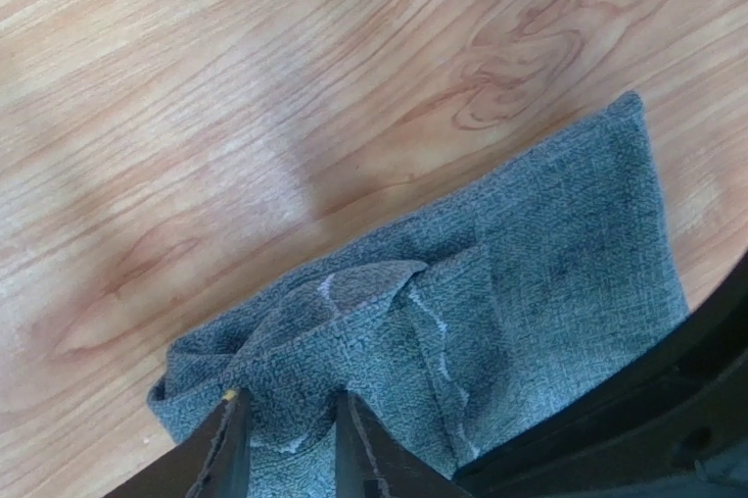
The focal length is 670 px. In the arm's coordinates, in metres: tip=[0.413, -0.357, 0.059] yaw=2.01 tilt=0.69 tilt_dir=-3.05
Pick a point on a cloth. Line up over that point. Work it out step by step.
Cloth: at (479, 310)
Going straight down, the gripper lands at: (280, 393)
Error right in the image: about 0.061 m
Error up in the image: about 0.014 m
Image right, in the arm's axes = (cos(yaw), sin(yaw)) = (cos(2.01), sin(2.01)) = (-0.425, 0.905)
Image up, in the arm's axes = (-sin(yaw), cos(yaw)) = (-0.905, -0.425)
Move = error right * image right + error up * image up = 0.061 * (-0.425, 0.905) + 0.014 * (-0.905, -0.425) = (-0.039, 0.049) m
Goal = tip + move = (0.413, -0.357) + (-0.039, 0.049) = (0.374, -0.308) m
Length of the move = sqrt((-0.039)^2 + 0.049^2) = 0.063 m
Lined up before the move (within 0.02 m)? 0.063 >= 0.02, so no
